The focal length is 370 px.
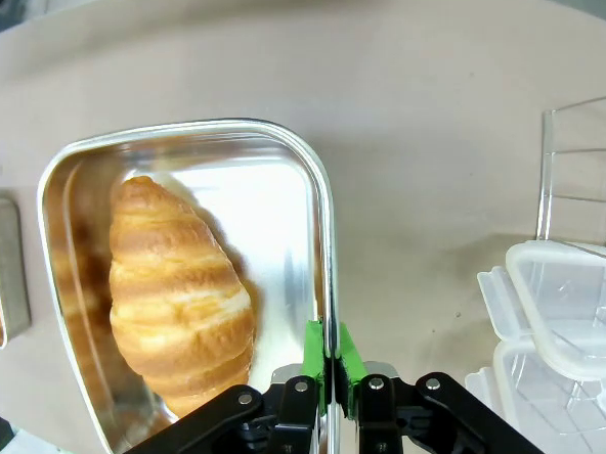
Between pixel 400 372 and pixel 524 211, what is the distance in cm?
18.3

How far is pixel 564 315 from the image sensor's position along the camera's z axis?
286 mm

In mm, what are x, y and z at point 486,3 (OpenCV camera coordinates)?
(165, -203, 263)

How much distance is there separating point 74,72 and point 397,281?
0.390m

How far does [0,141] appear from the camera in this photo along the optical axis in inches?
13.58

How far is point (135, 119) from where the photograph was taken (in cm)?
31.8

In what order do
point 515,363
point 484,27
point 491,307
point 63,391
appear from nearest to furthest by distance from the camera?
point 491,307
point 484,27
point 515,363
point 63,391

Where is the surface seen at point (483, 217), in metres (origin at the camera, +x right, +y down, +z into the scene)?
(0.153, -0.009, 0.288)

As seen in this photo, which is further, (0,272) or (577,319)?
(0,272)

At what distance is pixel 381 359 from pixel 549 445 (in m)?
0.250

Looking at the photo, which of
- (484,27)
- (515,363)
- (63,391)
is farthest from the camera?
(63,391)

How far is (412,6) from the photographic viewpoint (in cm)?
27.3

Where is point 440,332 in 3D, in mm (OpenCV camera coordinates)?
(122, 94, 305)

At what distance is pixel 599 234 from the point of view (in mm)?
272

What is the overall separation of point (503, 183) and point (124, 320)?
29.6cm

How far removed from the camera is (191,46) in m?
0.302

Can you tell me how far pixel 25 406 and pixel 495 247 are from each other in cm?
64.9

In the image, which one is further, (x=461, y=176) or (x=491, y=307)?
(x=461, y=176)

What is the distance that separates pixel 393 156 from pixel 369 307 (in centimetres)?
12.9

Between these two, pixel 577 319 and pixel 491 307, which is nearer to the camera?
pixel 491 307

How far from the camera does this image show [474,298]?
0.979ft

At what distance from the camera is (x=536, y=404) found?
0.986 ft

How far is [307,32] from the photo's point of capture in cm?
28.8
